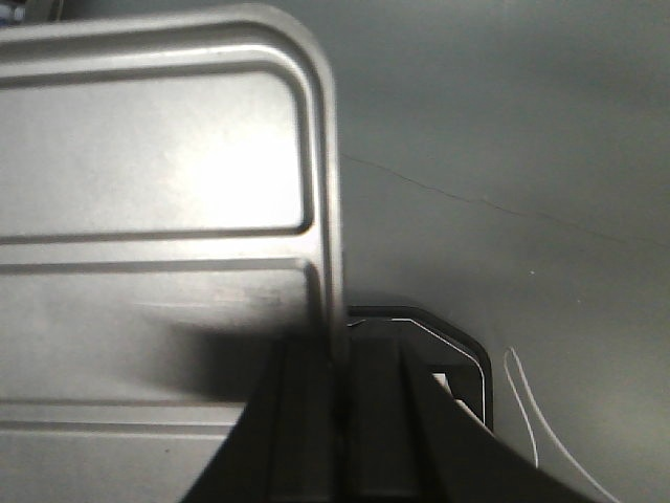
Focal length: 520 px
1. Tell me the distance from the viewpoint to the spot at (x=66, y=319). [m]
0.132 m, roughly.
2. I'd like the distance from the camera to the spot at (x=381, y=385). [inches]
Maybe 3.9 in.
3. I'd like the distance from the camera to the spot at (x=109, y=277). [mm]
Roughly 129 mm.
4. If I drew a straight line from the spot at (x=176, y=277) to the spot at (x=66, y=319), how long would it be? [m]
Looks like 0.032 m.
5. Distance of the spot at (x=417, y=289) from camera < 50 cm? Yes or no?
no
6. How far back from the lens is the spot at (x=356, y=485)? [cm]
Roughly 7.7 cm.
